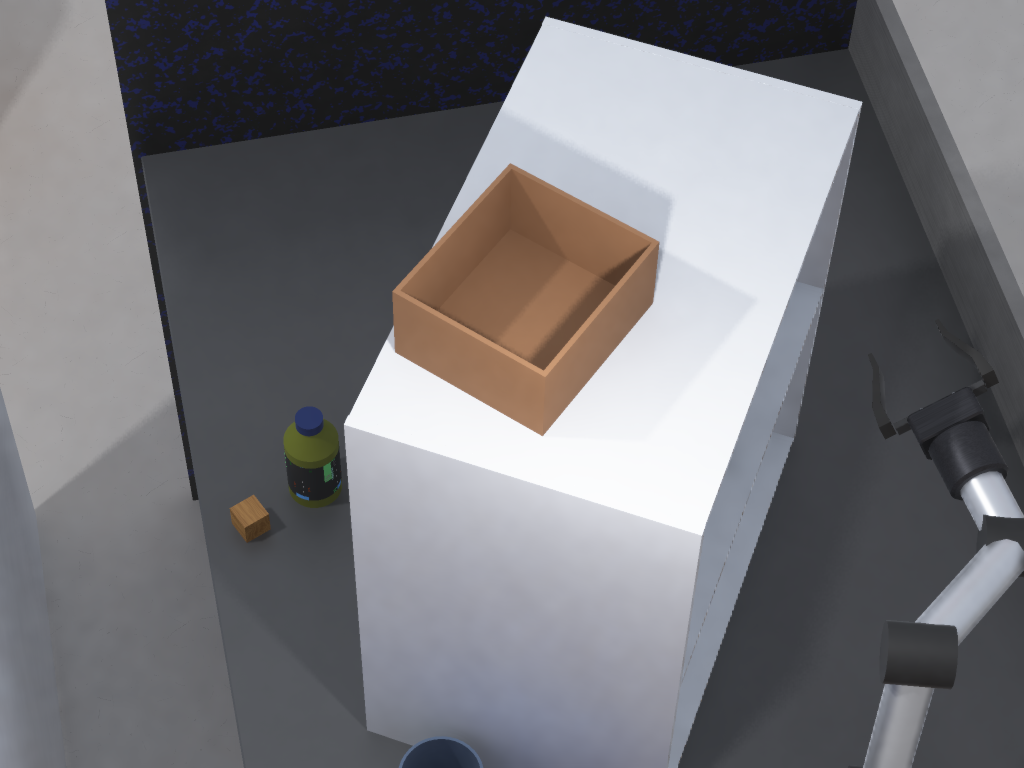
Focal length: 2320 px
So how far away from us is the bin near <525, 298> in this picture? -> 2.0m
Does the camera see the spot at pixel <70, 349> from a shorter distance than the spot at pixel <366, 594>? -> no
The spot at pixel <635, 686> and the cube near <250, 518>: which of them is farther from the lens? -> the cube near <250, 518>
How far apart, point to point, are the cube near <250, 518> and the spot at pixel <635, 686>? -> 0.6m
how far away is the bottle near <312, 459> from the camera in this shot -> 2.5m
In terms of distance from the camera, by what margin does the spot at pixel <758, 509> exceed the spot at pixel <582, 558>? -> 0.6m
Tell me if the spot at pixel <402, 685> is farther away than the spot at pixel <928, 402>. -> no
